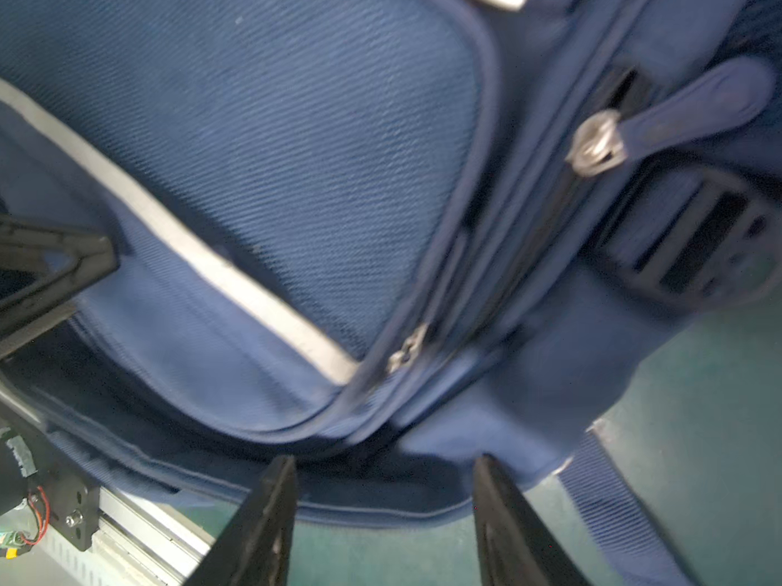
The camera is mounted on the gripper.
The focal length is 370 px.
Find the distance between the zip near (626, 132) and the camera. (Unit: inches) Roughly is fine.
It's roughly 4 inches from the lens.

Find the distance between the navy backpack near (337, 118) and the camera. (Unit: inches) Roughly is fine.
It's roughly 4 inches from the lens.

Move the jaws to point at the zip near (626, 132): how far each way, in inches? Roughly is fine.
I'd say 3 inches right and 3 inches up.

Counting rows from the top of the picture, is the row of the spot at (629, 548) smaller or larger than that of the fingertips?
The row number is larger for the spot at (629, 548).

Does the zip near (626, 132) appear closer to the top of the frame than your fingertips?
Yes.

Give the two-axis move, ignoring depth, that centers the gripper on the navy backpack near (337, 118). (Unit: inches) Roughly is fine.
Move 0 inches left and 3 inches up.

